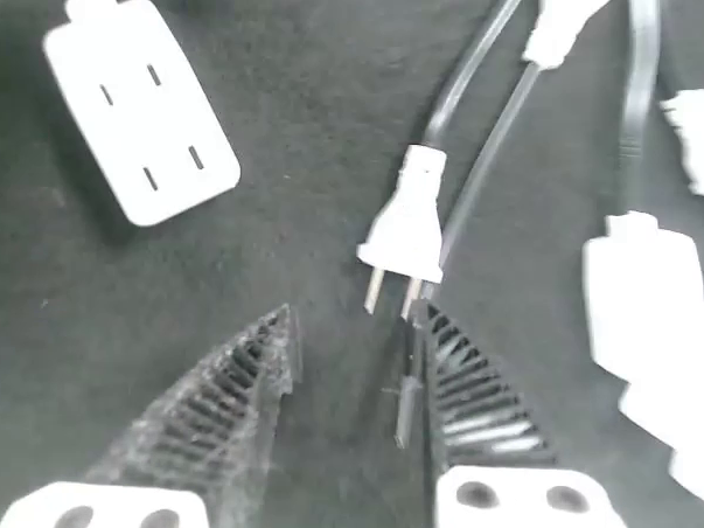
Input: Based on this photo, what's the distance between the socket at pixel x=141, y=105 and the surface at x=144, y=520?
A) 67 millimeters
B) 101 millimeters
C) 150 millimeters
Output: B
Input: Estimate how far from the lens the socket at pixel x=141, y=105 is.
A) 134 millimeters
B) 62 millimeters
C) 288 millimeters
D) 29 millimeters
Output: A
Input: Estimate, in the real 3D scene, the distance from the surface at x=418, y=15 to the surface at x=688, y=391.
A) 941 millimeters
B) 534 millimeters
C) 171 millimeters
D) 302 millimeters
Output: C
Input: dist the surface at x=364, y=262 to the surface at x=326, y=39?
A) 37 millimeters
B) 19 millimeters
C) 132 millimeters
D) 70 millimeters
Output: D
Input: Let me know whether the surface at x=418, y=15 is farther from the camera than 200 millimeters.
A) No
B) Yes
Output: A
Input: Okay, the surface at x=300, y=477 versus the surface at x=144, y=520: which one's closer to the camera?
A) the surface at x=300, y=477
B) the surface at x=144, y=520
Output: B
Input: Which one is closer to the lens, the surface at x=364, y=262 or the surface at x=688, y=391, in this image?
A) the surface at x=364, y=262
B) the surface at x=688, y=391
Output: A
